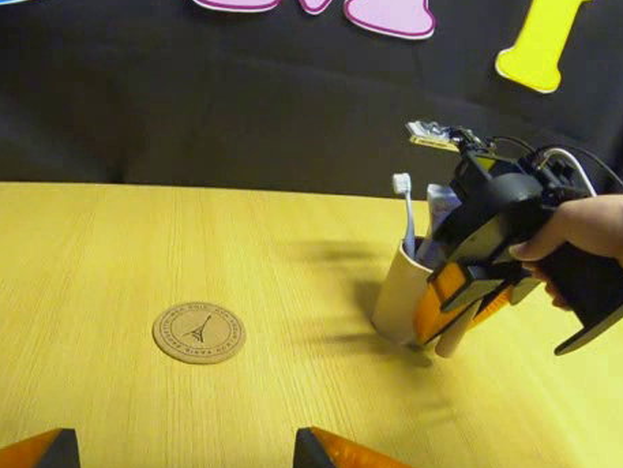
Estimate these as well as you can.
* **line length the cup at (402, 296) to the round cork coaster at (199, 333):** 20.6 cm.
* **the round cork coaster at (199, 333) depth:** 40.1 cm.
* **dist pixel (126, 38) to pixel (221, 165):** 26.1 cm.
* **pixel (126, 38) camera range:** 46.9 cm.
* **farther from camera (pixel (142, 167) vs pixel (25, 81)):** Pixel (142, 167).
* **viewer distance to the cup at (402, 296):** 43.3 cm.
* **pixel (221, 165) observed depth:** 64.9 cm.
